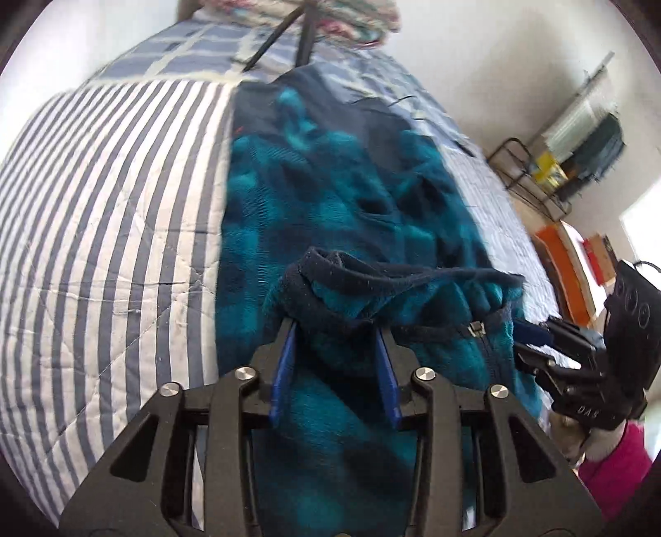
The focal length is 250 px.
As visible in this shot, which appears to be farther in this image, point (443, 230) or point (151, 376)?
point (443, 230)

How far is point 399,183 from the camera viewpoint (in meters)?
0.236

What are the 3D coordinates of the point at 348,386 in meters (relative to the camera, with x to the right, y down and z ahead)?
(0.010, 0.071, 0.133)

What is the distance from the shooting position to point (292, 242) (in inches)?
6.71

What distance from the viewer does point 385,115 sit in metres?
0.343

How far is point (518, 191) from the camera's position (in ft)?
6.506

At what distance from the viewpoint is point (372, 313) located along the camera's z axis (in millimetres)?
114

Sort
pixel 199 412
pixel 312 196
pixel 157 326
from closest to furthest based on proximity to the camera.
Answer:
pixel 199 412
pixel 157 326
pixel 312 196

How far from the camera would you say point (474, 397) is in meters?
0.066

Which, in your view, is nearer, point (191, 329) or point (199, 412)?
point (199, 412)

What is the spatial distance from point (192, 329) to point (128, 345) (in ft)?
0.162

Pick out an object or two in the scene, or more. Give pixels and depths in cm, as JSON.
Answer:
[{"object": "striped bed quilt", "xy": [115, 248], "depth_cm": 14.2}, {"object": "zipper", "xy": [475, 329], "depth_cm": 15.7}]

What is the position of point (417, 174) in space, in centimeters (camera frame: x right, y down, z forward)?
(8.7, -8.8, 23.5)

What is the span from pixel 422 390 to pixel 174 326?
15.1 centimetres

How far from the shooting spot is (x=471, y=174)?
1.599 ft

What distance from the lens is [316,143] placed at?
215 mm

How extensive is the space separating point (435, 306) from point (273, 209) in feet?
0.426

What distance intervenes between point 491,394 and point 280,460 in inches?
4.52
